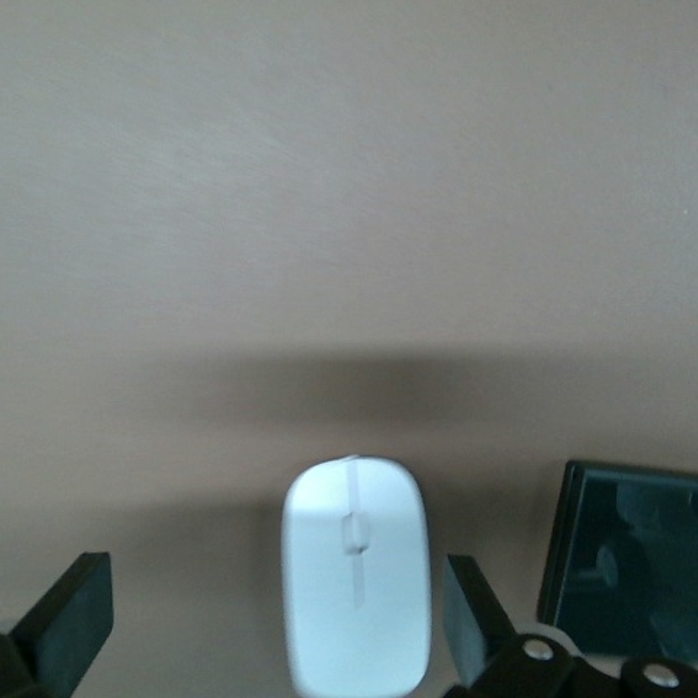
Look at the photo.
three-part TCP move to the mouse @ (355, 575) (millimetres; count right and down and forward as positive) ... (27, 33, 62)
